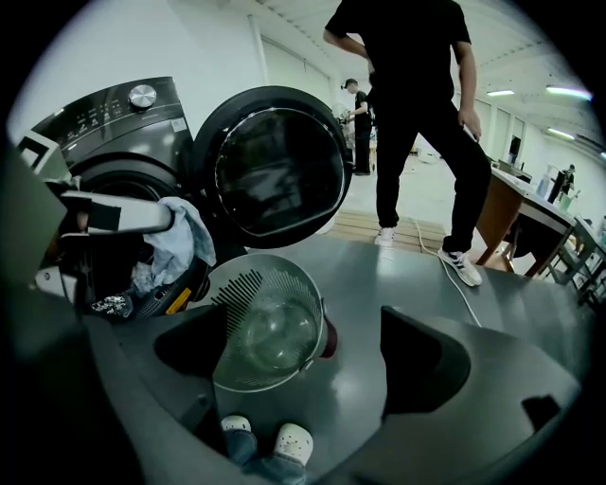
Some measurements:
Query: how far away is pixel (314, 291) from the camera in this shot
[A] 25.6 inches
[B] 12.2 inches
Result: [B] 12.2 inches
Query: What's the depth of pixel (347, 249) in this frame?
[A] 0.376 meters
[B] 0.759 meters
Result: [B] 0.759 meters
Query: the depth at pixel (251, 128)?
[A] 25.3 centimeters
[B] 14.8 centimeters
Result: [A] 25.3 centimeters
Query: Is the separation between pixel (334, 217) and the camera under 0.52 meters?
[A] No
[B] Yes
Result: [A] No
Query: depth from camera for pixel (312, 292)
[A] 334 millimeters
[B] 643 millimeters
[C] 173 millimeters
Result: [A] 334 millimeters
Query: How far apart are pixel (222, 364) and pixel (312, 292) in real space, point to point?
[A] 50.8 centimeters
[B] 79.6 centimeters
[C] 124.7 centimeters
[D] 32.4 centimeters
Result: [D] 32.4 centimeters
